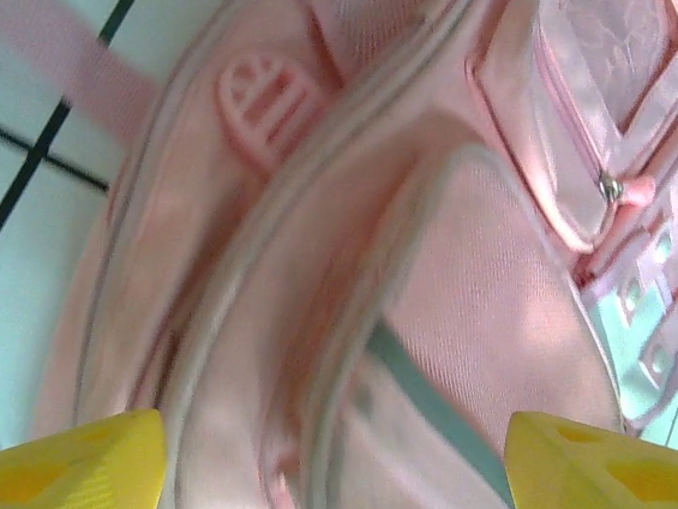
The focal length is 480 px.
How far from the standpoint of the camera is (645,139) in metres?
0.236

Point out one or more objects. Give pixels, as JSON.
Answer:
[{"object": "pink fabric", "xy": [449, 246]}]

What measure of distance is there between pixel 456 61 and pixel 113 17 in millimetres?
119

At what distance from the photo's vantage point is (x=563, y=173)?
7.87 inches

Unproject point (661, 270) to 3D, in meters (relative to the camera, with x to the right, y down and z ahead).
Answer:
(0.176, 0.009, 0.261)

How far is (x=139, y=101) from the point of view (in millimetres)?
165

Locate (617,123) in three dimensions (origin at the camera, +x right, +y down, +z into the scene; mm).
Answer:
(131, -62, 226)

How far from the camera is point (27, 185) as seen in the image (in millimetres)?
149

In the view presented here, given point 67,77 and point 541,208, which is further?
point 541,208

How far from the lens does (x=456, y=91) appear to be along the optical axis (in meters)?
0.172

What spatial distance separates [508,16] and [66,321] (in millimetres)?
190

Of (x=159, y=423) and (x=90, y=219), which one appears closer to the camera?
(x=159, y=423)

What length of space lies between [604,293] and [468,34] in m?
0.142

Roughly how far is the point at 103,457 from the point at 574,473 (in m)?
0.070

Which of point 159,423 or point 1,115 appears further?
point 1,115

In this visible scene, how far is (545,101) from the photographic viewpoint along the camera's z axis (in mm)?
187

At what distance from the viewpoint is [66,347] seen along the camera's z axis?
0.157 meters

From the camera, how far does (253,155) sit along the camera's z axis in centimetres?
16.8
